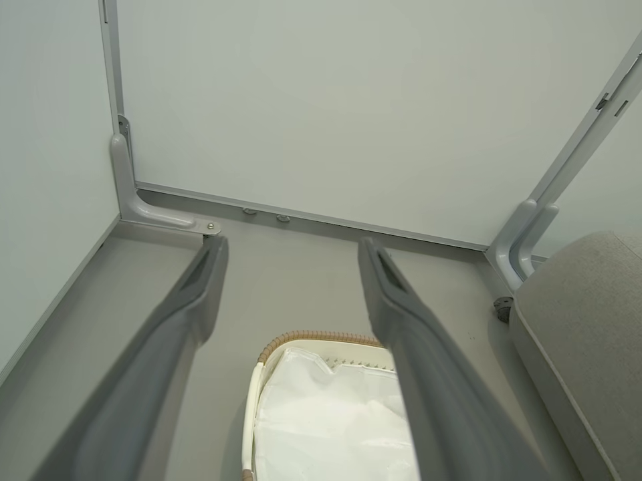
the basket at (254, 401) camera depth: 357 mm.
the surface at (227, 437) observed depth: 474 mm.
the surface at (493, 65) z distance from camera: 645 mm.
farther from lens, the surface at (431, 63) or the surface at (321, 437): The surface at (431, 63).
estimated depth of the surface at (621, 325): 507 mm.
nearest pick (the surface at (168, 58), the surface at (320, 368)): The surface at (320, 368).
distance between the surface at (493, 65) and the basket at (254, 401): 716 mm.
the surface at (320, 368)–the surface at (168, 58) distance: 619 mm.
